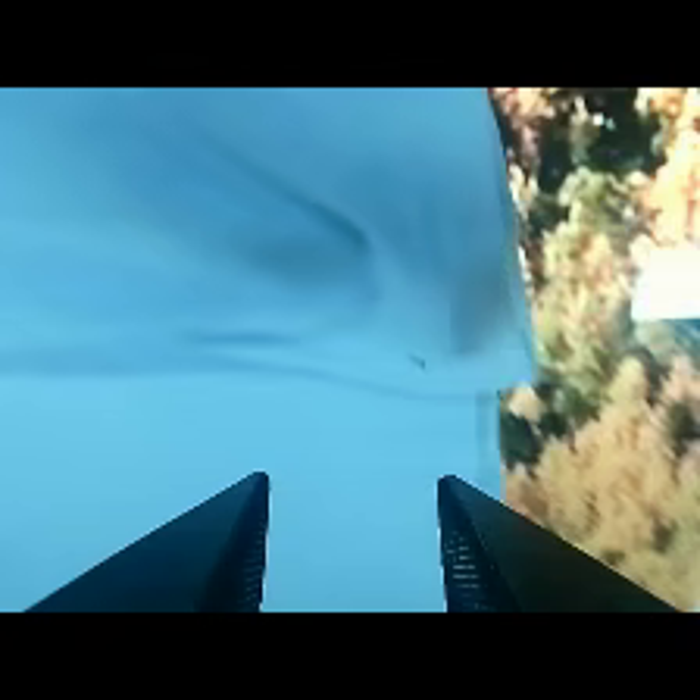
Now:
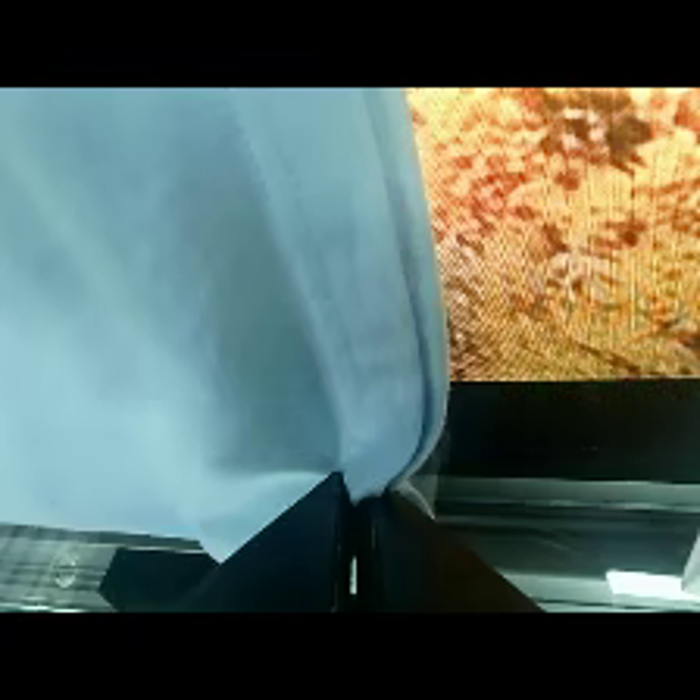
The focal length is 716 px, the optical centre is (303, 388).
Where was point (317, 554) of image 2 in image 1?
on the gripper
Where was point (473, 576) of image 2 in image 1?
on the gripper
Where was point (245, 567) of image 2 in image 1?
on the gripper
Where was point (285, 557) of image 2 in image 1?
on the gripper
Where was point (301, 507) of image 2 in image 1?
on the gripper
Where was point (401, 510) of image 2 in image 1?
on the gripper
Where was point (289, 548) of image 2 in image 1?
on the gripper
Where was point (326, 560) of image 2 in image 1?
on the gripper
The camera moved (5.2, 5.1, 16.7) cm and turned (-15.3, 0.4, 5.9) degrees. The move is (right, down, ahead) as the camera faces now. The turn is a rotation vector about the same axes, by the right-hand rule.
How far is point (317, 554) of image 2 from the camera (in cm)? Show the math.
Same point in image 1: it moves with the camera, so can't triangulate
Depth ≈ 12.0 cm
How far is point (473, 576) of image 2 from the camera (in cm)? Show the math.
Same point in image 1: it moves with the camera, so can't triangulate
Depth ≈ 11.3 cm
